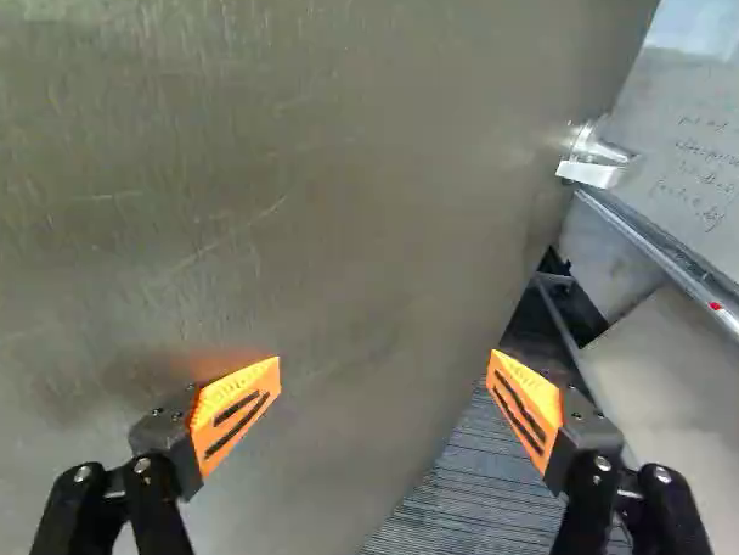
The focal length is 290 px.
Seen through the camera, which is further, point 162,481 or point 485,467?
point 485,467

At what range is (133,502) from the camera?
8.7cm

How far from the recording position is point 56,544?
0.07 meters

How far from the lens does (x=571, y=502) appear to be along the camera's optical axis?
8.6cm

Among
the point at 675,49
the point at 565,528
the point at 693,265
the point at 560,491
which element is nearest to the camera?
the point at 565,528

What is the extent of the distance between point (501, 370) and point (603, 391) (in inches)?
55.68

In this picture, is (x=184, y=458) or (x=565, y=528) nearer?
(x=565, y=528)

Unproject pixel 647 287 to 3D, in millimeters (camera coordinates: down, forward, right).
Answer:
(46, 1228, 1223)

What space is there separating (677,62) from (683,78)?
0.09 metres

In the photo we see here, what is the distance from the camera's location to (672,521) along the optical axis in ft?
0.25

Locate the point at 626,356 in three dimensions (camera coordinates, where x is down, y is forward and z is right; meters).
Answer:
(0.316, 1.112, 1.034)

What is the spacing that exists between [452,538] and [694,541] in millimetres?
989

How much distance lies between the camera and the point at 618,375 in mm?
1119

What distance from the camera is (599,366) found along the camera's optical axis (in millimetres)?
1212

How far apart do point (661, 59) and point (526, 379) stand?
1601 mm

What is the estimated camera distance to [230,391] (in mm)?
138

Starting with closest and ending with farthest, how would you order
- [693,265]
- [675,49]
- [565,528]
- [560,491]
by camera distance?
[565,528] → [560,491] → [693,265] → [675,49]

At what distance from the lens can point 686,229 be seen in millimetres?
846

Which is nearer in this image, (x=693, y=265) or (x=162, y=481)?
(x=162, y=481)

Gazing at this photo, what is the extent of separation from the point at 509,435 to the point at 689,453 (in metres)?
0.51

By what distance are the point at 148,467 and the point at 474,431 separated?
46.22 inches

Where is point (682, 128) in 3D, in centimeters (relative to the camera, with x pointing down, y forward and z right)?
(-48.6, 91.4, 101.9)

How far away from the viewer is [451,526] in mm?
802
